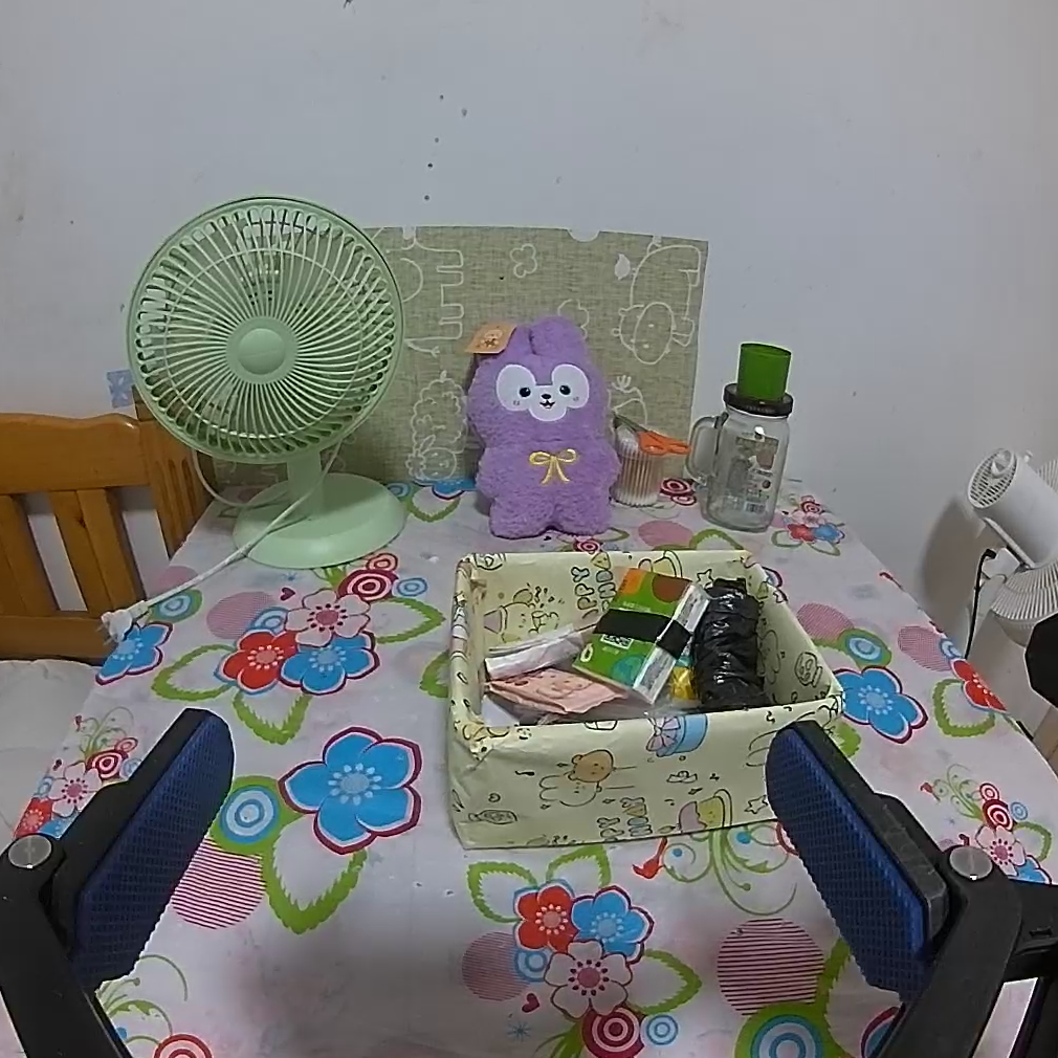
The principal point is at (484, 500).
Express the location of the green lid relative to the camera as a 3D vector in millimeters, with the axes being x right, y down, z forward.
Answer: (259, -158, 570)
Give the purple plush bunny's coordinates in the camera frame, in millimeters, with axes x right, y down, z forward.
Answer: (41, -124, 608)
